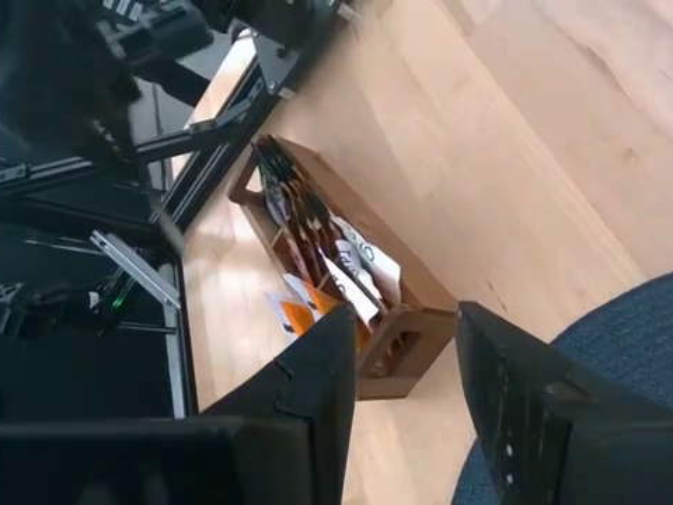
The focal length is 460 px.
Between pixel x=361, y=390 and pixel x=325, y=20, the one more in the foreground is pixel x=361, y=390.
Between pixel x=91, y=236 and pixel x=93, y=117, the one more in the foreground is pixel x=93, y=117.
Between pixel x=491, y=100 and pixel x=173, y=298, the one more in the foreground is pixel x=491, y=100.
From where the picture was taken, pixel x=506, y=61 is about 30.2 cm away.
The estimated distance from pixel x=491, y=100 to pixel x=325, y=20 is 22.1 cm.
